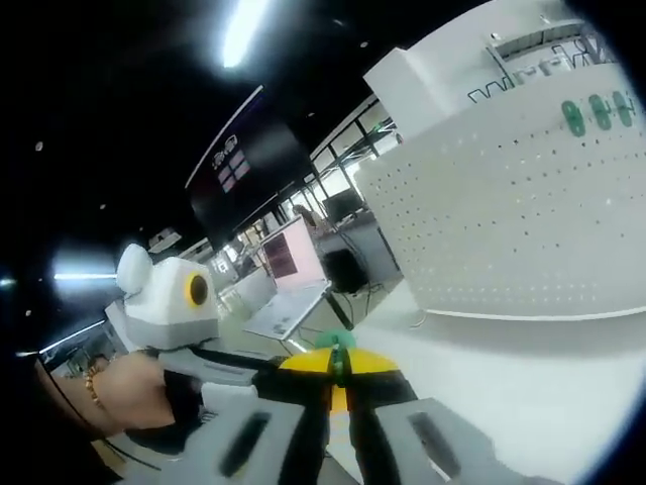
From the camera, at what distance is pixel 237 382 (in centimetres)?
8.7

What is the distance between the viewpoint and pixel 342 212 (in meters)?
2.992

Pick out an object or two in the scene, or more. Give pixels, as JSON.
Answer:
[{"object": "hook assembly", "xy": [338, 343]}, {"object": "plate", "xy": [525, 202]}]

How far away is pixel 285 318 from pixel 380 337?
300mm

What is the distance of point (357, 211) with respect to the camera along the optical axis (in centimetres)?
299.4

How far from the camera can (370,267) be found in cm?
267.8

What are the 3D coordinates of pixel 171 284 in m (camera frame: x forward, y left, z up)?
(0.105, 0.107, -0.023)

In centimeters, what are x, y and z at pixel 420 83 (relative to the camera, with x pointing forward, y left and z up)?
(186.2, -99.9, 198.3)

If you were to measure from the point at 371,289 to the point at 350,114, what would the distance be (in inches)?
128.47

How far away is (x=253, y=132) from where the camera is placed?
1.762 feet

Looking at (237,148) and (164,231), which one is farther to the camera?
(164,231)

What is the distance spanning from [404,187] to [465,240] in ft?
0.470

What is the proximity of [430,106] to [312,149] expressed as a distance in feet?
10.578

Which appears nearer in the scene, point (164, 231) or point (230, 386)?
point (230, 386)

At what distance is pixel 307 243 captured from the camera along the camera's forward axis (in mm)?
701

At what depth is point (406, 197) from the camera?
1.204ft

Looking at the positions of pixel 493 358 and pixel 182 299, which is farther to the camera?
pixel 493 358

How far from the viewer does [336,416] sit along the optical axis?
1.028 feet
